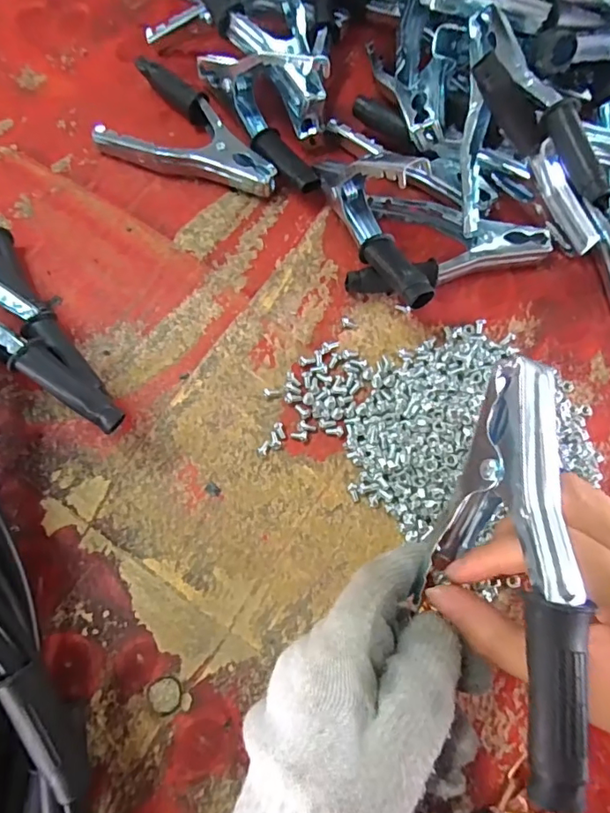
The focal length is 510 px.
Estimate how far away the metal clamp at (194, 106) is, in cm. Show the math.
Edge pixels: (93, 130), (275, 189)
Real size ≈ 14.3 cm
Size in the image = √((275 − 93)² + (189 − 130)²) = 191 px
Depth = focal length × real size / size in the image = 510 × 14.3 / 191 = 38.2 cm
